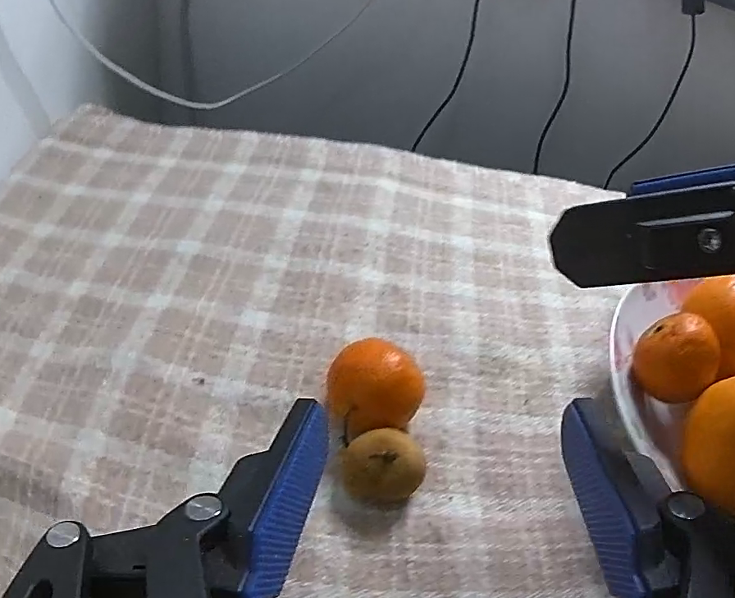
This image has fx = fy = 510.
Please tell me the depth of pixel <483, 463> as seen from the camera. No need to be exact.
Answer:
19 centimeters
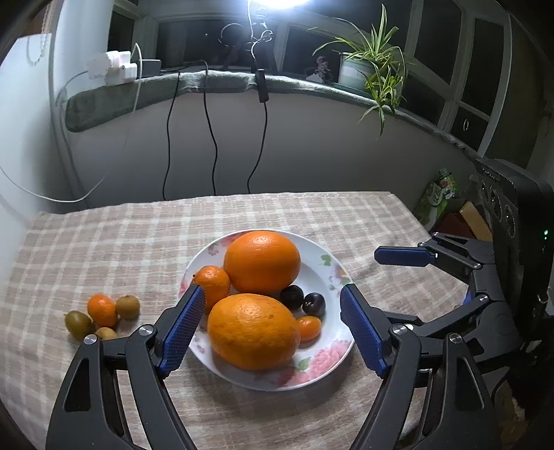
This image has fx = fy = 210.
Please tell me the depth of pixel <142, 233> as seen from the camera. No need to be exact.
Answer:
26 centimeters
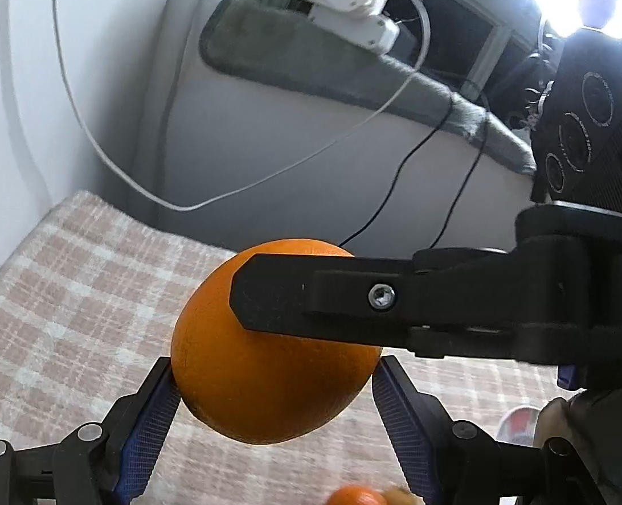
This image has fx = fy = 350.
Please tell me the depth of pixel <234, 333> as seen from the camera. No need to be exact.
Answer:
9 centimeters
